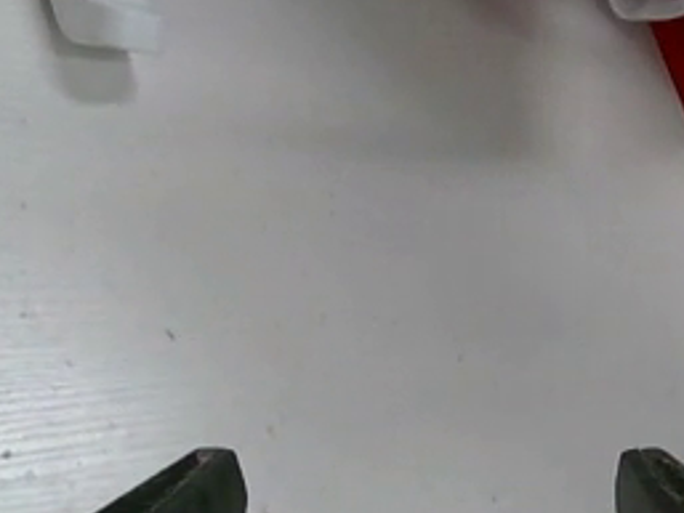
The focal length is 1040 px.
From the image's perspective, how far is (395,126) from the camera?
489 mm

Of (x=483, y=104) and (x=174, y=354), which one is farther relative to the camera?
(x=483, y=104)

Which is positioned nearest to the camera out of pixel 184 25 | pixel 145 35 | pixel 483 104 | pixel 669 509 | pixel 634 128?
pixel 669 509

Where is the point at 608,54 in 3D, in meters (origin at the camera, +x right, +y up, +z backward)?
(0.161, 0.122, -0.628)

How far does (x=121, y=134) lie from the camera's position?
1.312 ft

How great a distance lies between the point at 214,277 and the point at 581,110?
278mm

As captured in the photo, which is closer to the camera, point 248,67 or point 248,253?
point 248,253

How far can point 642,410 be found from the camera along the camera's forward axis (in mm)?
498

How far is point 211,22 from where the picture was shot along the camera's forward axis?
17.80 inches

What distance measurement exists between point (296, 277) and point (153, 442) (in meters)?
0.095

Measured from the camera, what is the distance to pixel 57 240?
36.5 cm

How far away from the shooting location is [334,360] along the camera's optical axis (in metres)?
0.406

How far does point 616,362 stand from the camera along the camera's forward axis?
0.502 meters

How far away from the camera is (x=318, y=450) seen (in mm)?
383

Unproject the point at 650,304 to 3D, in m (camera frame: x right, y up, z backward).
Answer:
(0.164, -0.025, -0.539)

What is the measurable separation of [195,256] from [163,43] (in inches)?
3.70

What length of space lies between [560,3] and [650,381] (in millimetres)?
240

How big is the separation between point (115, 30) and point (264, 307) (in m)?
0.112

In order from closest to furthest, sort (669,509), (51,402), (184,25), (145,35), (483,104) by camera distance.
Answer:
(669,509) < (51,402) < (145,35) < (184,25) < (483,104)

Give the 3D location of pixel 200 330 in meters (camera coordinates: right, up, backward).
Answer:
(-0.050, -0.027, -0.379)

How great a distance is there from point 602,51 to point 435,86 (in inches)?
6.23

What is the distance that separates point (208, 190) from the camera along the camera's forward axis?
1.348ft

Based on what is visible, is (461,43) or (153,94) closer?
(153,94)
